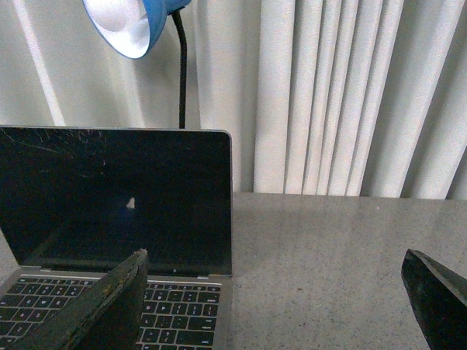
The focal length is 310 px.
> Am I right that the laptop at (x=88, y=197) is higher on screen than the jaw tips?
yes
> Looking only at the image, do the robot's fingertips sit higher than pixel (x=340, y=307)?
yes
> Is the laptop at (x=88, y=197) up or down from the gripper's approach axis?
down
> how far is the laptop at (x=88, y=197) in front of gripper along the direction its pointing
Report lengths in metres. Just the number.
0.238
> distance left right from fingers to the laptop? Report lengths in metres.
0.197 left
